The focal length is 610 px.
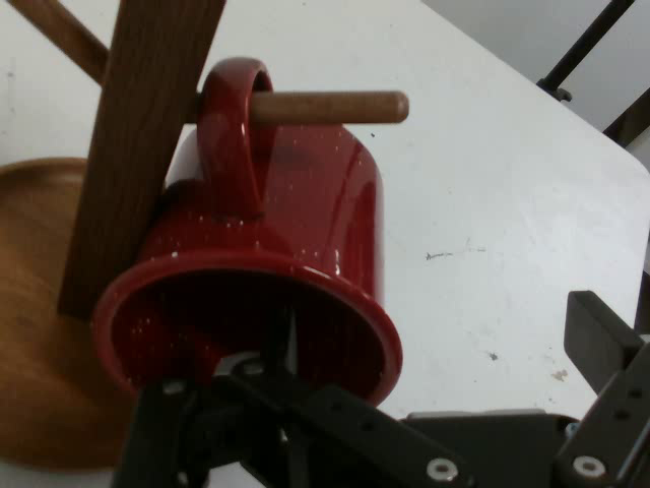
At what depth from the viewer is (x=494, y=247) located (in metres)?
0.420

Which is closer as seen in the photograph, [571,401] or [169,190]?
[169,190]

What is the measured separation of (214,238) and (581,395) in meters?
0.289

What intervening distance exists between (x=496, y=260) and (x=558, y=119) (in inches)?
8.11

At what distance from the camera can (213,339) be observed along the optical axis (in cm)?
24.4

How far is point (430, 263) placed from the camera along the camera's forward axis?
385mm

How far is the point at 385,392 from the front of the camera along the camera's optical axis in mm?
212

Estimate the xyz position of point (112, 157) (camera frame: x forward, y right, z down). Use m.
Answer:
(0.181, -0.063, -0.025)

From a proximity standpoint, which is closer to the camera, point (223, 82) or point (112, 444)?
point (223, 82)

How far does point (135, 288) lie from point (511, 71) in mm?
475

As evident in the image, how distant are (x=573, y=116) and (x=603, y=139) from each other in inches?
1.37

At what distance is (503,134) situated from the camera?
50.1 cm

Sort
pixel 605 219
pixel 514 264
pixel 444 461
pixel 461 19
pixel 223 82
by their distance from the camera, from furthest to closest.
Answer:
pixel 461 19
pixel 605 219
pixel 514 264
pixel 223 82
pixel 444 461

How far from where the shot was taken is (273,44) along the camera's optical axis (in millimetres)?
445

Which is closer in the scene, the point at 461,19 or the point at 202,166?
the point at 202,166

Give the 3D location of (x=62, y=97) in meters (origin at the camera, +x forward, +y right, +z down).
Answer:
(0.341, -0.145, -0.080)

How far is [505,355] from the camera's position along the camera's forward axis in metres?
0.368

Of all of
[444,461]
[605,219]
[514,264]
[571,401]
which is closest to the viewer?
[444,461]

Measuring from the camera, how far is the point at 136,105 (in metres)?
0.166

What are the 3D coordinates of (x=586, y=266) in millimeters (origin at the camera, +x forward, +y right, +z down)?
(448, 189, 17)

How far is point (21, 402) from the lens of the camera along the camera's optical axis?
0.233 meters

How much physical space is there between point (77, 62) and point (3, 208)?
0.426ft

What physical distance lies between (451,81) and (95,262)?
0.372 metres
